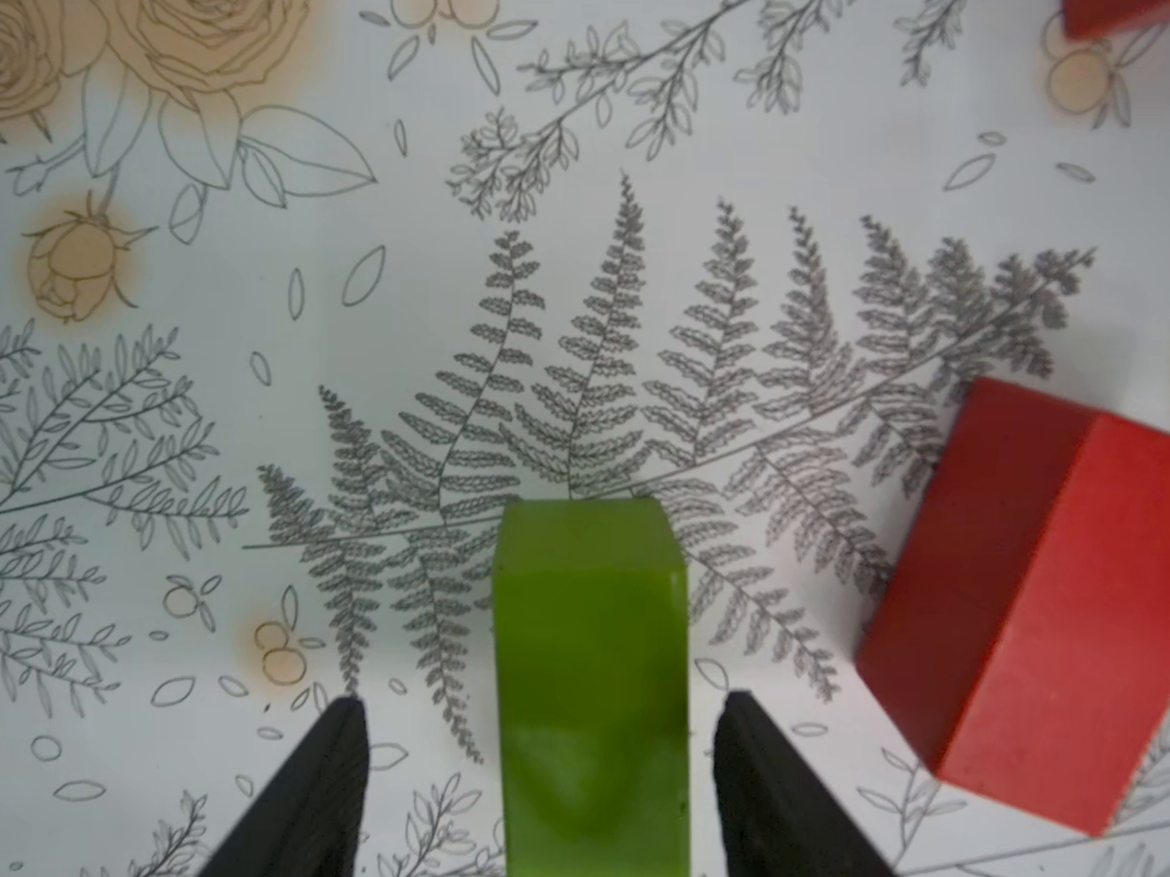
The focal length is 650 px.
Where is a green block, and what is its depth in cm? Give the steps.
Pixel: (589, 561)
Edge pixels: (500, 720), (687, 718)
Apparent span = sqrt((687 - 500)^2 + (720 - 718)^2) = 187 px
True span: about 2.8 cm
Distance = focal length * true span / apparent span = 650 * 2.8 / 187 = 9.7 cm
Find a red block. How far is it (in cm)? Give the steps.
Pixel: (1080, 533)
Edge pixels: (973, 790), (1129, 421)
Apparent span = sqrt((1129 - 973)^2 + (790 - 421)^2) = 401 px
True span: about 5.7 cm
Distance = focal length * true span / apparent span = 650 * 5.7 / 401 = 9.2 cm
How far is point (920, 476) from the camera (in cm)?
12.1
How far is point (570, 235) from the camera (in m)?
0.118
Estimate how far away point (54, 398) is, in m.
0.128
